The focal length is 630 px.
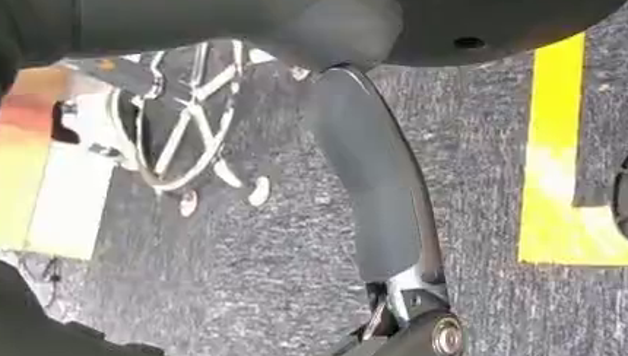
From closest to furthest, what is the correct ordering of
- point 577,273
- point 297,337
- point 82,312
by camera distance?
point 577,273 < point 297,337 < point 82,312

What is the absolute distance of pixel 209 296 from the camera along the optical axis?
3.459ft

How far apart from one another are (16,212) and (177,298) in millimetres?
364

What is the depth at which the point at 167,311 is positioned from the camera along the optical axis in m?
1.133

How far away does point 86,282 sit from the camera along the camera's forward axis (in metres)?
1.345

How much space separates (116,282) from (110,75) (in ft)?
1.477

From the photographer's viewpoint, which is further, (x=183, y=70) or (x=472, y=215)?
(x=183, y=70)

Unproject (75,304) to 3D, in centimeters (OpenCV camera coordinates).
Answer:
(-48.2, 26.3, 136.1)

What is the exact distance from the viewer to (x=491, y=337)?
2.167ft

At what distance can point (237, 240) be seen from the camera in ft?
3.388

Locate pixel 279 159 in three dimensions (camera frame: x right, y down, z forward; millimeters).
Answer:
(-48, -26, 997)

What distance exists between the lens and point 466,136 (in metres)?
0.747

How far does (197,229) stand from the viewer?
111.3 cm

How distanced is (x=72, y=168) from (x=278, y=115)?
466 millimetres

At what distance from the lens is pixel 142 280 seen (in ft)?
3.952

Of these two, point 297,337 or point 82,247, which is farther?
point 82,247

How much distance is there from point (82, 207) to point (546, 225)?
3.132 ft

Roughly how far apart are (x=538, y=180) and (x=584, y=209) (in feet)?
0.213

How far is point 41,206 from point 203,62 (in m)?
0.427

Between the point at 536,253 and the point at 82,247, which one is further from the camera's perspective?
the point at 82,247

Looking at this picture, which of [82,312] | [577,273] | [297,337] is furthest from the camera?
[82,312]

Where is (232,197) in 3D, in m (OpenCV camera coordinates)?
(-0.127, 0.034, 1.061)

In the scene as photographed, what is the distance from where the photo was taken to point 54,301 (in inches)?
56.29
